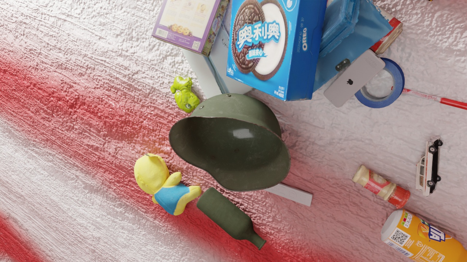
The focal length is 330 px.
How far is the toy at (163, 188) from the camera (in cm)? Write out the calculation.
Edges: (136, 160), (190, 201)
Real span parallel to the image plane ≈ 20.0 cm
Span in the image = √((190 - 136)² + (201 - 160)²) = 68 px
Distance = focal length · real span / span in the image = 330 · 20.0 / 68 = 97.1 cm
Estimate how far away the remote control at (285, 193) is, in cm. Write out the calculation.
Edges: (264, 189), (310, 205)
Real span parallel to the image plane ≈ 11.9 cm
Span in the image = √((310 - 264)² + (205 - 189)²) = 49 px
Distance = focal length · real span / span in the image = 330 · 11.9 / 49 = 80.1 cm
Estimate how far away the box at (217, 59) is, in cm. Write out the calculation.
Edges: (220, 27), (252, 90)
Real span parallel to the image plane ≈ 16.7 cm
Span in the image = √((252 - 220)² + (90 - 27)²) = 71 px
Distance = focal length · real span / span in the image = 330 · 16.7 / 71 = 77.6 cm
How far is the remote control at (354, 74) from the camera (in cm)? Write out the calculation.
Edges: (328, 100), (377, 56)
Real span parallel to the image plane ≈ 12.6 cm
Span in the image = √((377 - 328)² + (100 - 56)²) = 66 px
Distance = focal length · real span / span in the image = 330 · 12.6 / 66 = 63.0 cm
